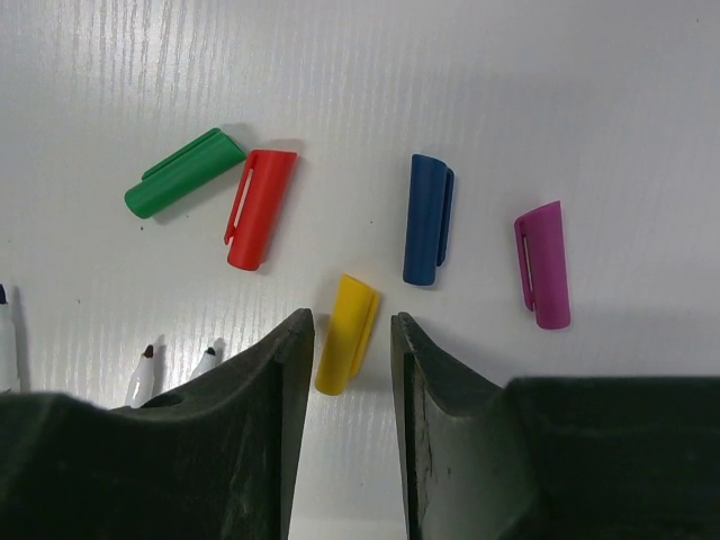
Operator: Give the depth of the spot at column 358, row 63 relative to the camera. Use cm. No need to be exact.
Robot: 14cm
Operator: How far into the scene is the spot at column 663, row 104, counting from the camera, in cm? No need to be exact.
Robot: 14cm
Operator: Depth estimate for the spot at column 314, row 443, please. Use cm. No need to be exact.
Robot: 16cm
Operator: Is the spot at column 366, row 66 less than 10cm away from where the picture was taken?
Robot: no
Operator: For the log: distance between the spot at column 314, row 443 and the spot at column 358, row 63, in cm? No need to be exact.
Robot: 13cm
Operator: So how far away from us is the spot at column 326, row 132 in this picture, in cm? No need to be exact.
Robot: 15cm
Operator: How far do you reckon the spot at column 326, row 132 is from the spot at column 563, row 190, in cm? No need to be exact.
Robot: 8cm
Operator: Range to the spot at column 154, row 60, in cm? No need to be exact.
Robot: 14cm
